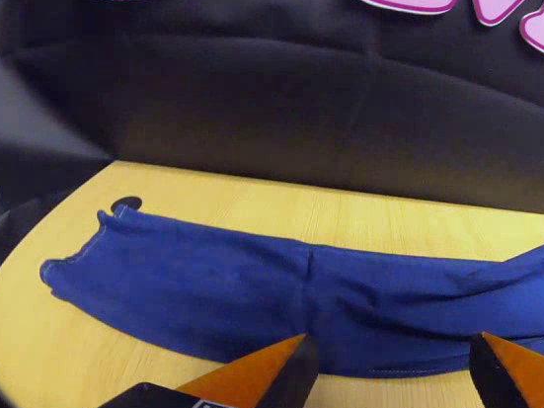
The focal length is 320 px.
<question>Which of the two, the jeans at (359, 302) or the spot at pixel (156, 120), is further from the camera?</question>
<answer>the spot at pixel (156, 120)</answer>
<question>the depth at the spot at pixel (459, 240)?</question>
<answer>~40.3 cm</answer>
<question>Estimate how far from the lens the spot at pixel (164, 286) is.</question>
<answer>~35.3 cm</answer>
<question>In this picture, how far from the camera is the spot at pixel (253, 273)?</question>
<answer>~37.1 cm</answer>
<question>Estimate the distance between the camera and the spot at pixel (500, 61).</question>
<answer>~27.1 cm</answer>
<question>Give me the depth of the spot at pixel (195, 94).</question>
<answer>~41.4 cm</answer>
